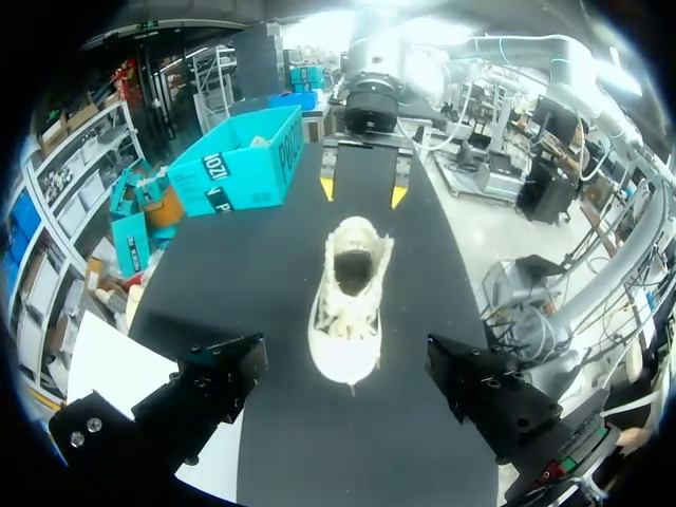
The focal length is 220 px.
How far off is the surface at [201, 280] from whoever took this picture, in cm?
37.3 centimetres
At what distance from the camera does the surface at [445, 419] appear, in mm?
223 millimetres
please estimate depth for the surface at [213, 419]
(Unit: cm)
4.9 centimetres
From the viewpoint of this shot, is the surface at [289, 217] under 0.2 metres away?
nope
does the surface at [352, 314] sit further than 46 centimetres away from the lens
nope
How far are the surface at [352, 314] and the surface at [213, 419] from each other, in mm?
206 millimetres
